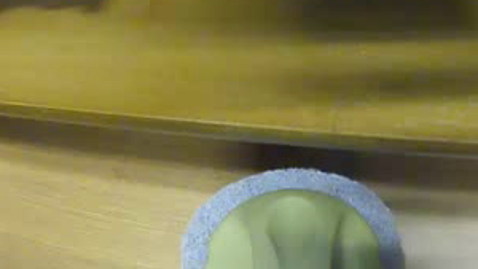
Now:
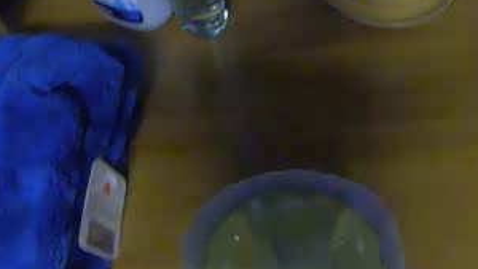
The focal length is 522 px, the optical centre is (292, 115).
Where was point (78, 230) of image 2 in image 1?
out of view
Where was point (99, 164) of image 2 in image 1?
out of view
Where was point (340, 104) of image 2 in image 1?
out of view
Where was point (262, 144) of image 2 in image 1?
out of view
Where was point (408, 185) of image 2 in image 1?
out of view
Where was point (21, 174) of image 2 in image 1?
out of view
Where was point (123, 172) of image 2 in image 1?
out of view
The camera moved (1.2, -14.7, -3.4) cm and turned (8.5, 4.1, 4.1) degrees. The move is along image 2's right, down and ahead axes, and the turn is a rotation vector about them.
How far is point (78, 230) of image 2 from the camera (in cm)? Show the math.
In image 1: out of view, so can't triangulate
Depth by eye ≈ 22.2 cm
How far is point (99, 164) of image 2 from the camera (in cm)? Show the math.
In image 1: out of view, so can't triangulate
Depth by eye ≈ 24.6 cm
